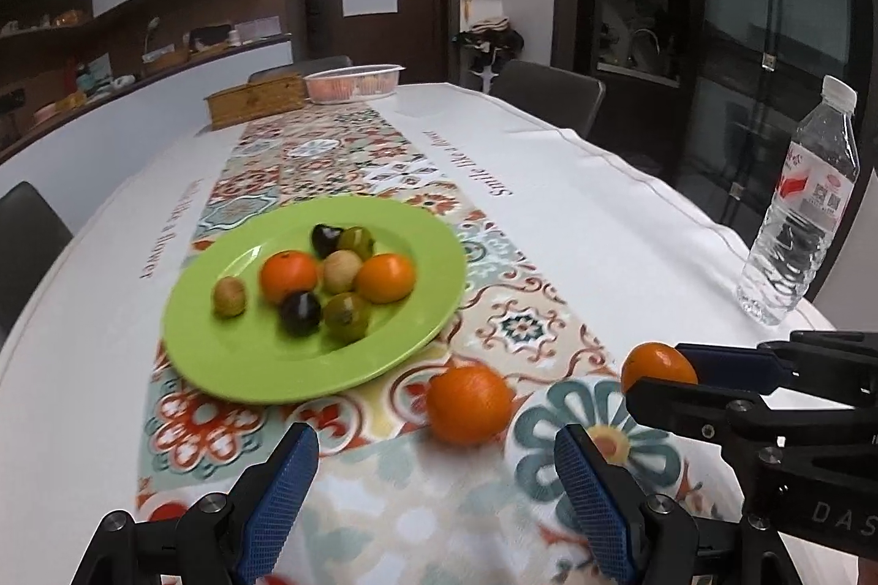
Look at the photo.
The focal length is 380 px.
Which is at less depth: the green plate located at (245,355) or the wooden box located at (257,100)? The green plate.
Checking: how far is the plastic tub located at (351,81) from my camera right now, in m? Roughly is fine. 0.76 meters.
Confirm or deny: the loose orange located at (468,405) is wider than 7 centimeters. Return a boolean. False
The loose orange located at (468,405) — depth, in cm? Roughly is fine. 16 centimeters.
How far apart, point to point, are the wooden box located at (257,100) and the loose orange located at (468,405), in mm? 963 millimeters.
